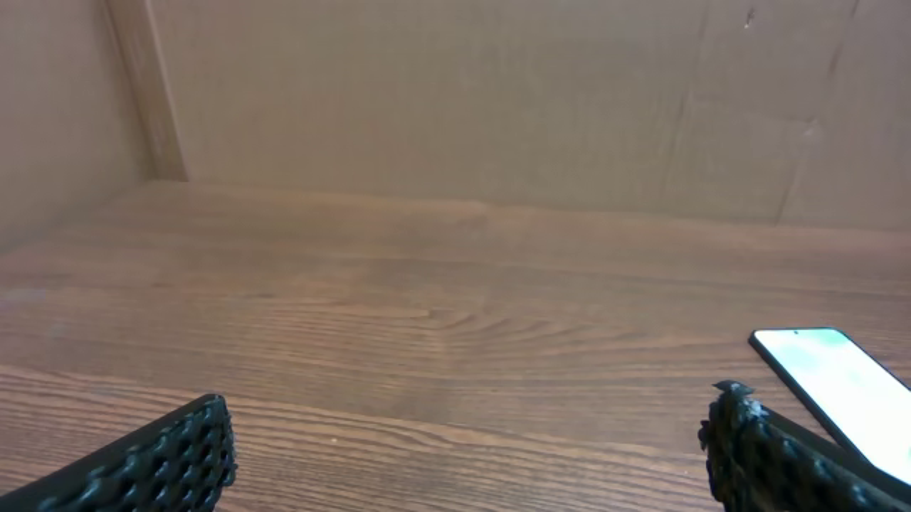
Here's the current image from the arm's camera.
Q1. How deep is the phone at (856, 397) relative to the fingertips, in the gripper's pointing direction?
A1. 17.0 cm

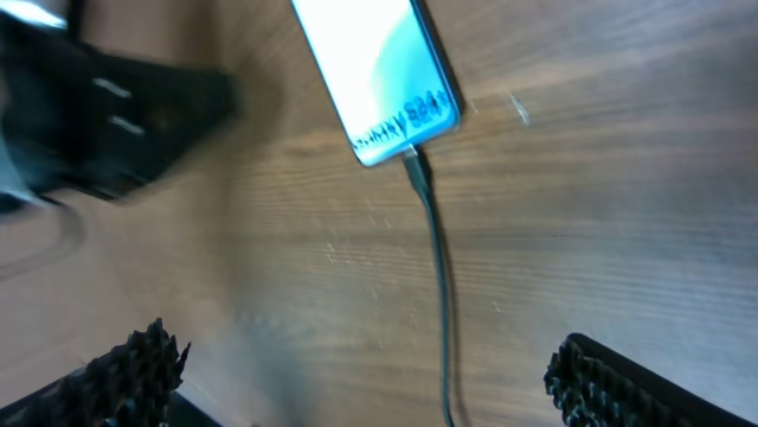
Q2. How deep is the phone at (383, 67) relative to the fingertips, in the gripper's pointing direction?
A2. 13.8 cm

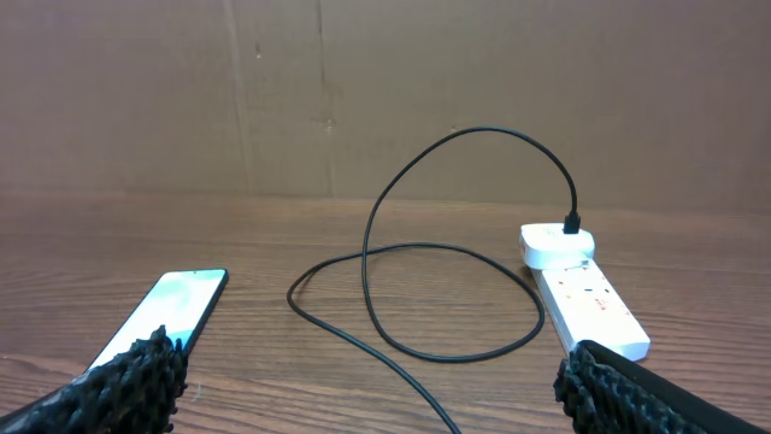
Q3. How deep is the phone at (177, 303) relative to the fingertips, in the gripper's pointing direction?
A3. 24.8 cm

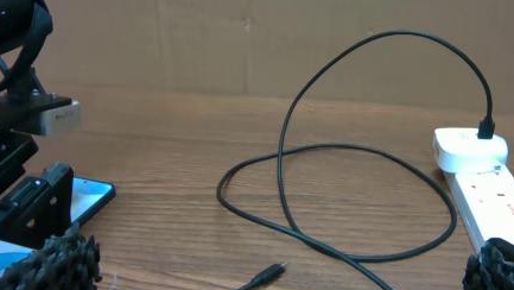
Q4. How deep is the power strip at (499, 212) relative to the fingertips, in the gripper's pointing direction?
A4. 20.6 cm

